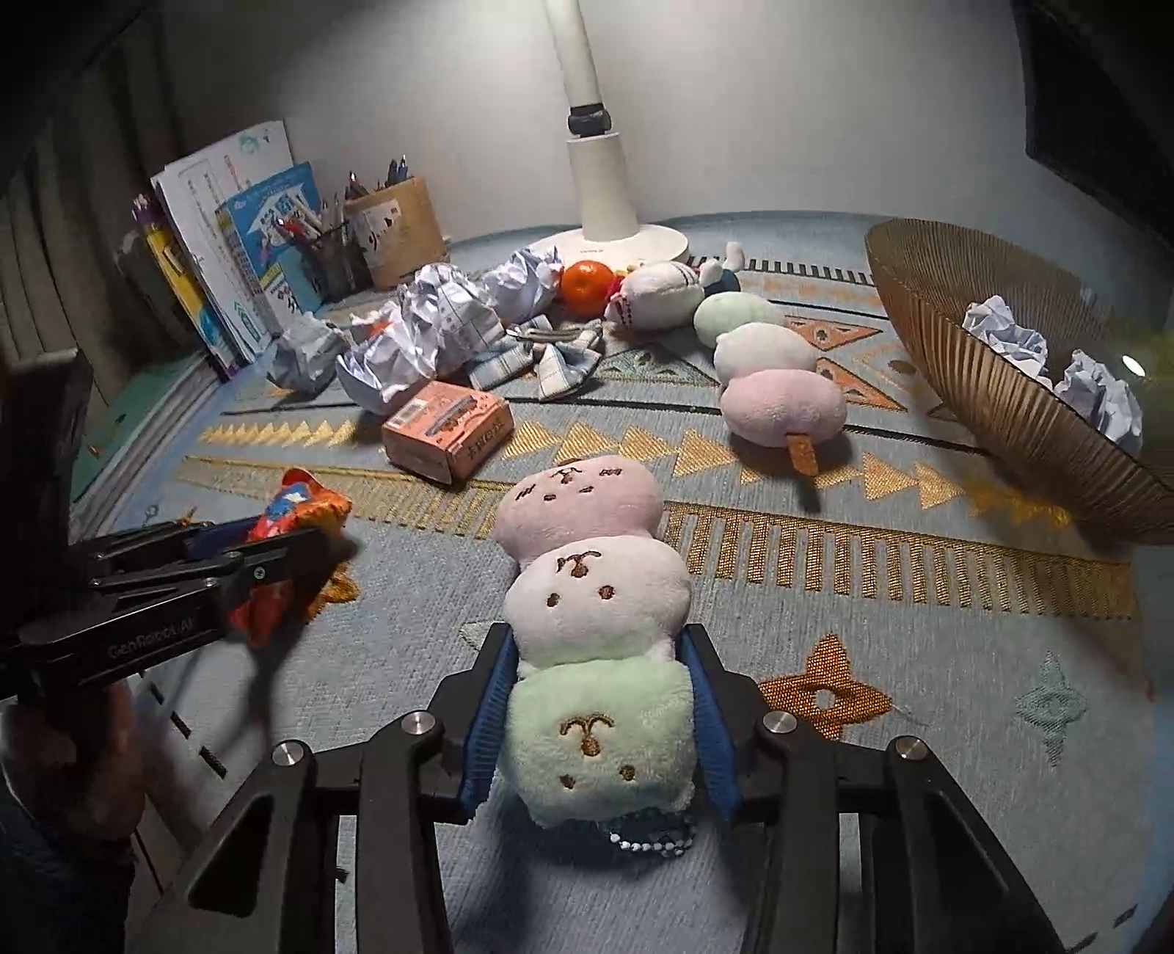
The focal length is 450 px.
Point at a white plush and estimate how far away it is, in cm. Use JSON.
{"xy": [601, 597], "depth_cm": 10.4}
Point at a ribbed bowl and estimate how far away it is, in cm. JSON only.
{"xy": [931, 269], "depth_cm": 20.2}
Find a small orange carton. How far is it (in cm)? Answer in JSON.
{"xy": [442, 435], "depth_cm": 19.3}
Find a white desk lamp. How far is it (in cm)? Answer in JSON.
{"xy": [609, 236], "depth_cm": 34.2}
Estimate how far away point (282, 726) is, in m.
0.137
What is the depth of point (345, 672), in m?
0.149
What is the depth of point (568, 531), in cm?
12.6
